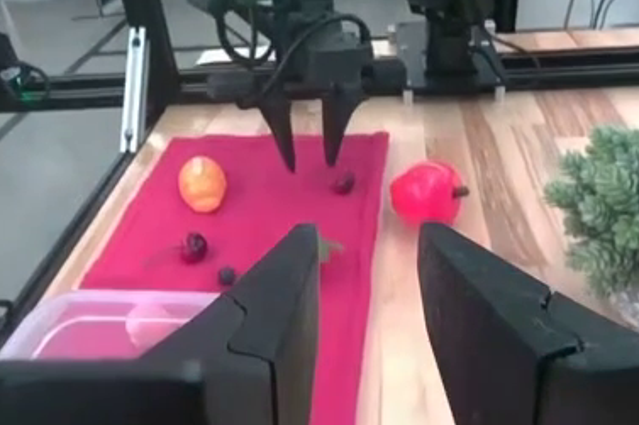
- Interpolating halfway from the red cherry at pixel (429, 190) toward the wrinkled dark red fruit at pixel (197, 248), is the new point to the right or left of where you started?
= left
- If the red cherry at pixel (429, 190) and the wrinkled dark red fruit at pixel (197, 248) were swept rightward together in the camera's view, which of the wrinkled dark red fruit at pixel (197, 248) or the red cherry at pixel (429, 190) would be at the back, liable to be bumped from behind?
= the wrinkled dark red fruit
